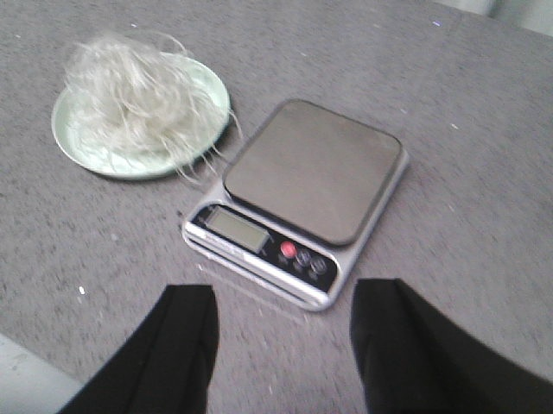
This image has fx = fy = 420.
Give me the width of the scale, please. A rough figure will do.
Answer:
14 centimetres.
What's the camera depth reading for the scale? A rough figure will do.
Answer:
37 centimetres.
